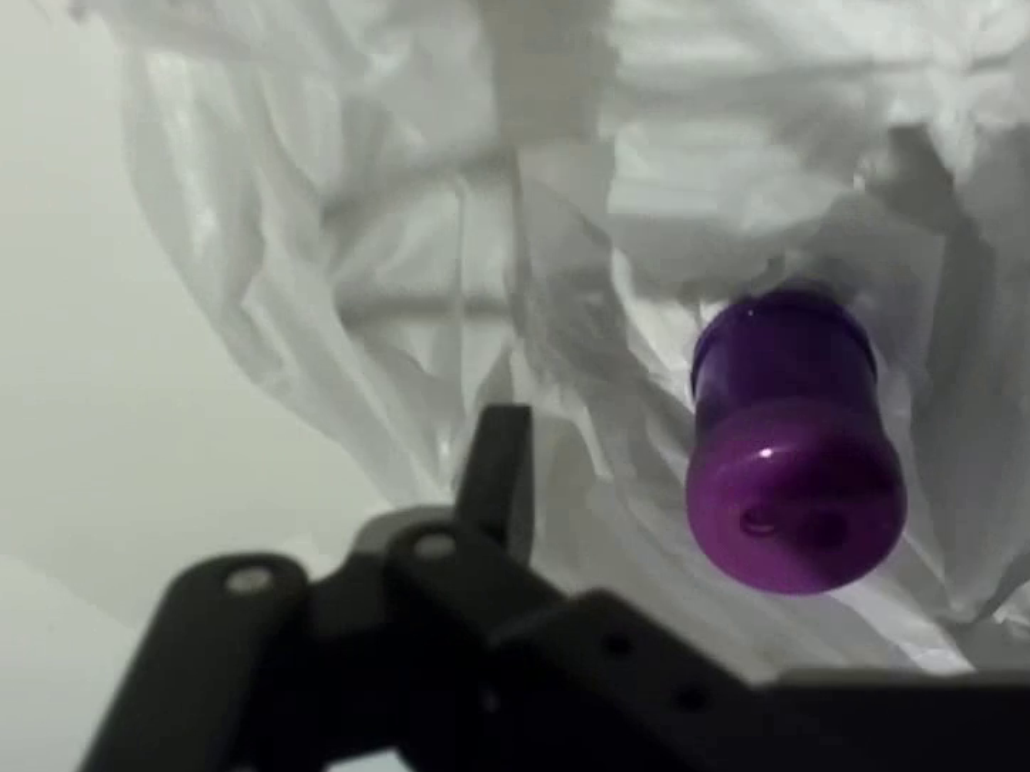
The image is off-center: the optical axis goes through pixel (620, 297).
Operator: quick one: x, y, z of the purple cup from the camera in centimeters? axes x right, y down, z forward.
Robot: 3.5, 3.7, 20.6
